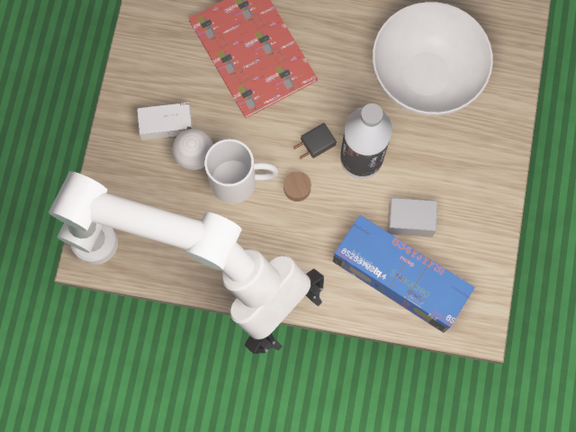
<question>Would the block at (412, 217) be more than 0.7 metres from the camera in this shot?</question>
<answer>yes</answer>
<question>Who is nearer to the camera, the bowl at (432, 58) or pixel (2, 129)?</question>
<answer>The bowl at (432, 58) is closer to the camera.</answer>
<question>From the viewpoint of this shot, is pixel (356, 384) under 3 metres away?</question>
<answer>yes</answer>
